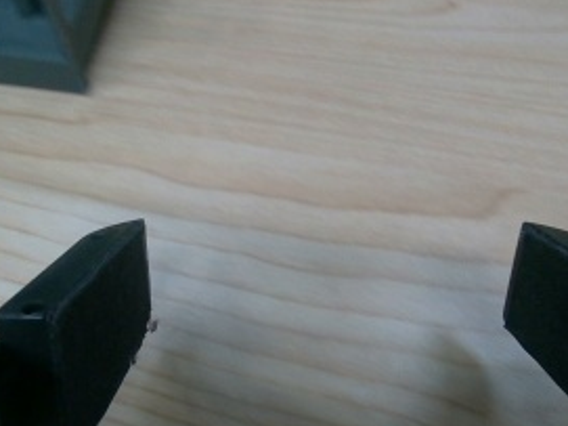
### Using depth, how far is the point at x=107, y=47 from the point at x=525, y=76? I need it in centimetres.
15.4 centimetres

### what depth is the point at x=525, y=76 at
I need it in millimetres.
166 millimetres

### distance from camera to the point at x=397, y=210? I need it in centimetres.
13.1 centimetres

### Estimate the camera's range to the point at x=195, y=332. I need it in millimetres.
110 millimetres

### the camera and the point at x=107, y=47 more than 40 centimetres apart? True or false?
False

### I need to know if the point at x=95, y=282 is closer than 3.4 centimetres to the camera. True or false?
False

